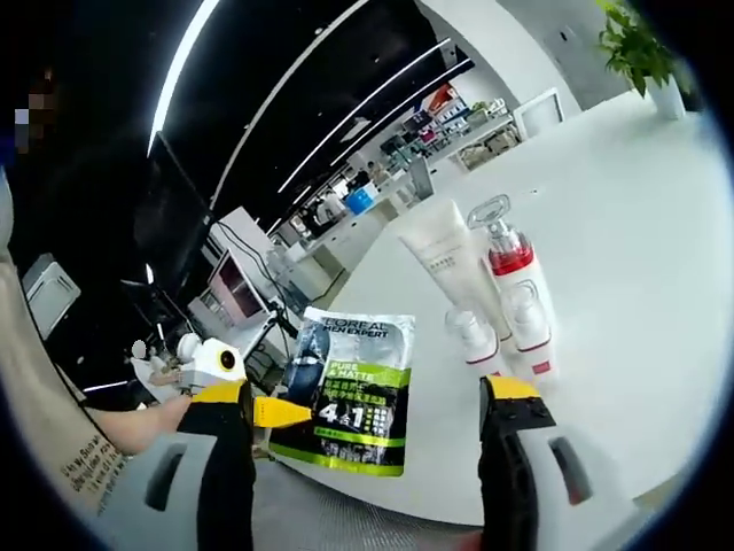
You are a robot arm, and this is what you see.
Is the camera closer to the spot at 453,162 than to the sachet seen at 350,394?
no

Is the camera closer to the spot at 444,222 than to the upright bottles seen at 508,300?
no

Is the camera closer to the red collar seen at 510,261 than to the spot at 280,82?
yes

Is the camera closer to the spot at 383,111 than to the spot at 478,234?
no

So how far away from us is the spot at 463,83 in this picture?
335.7 centimeters

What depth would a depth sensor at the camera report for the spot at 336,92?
300.8 centimeters

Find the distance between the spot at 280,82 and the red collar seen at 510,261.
315.6 centimeters

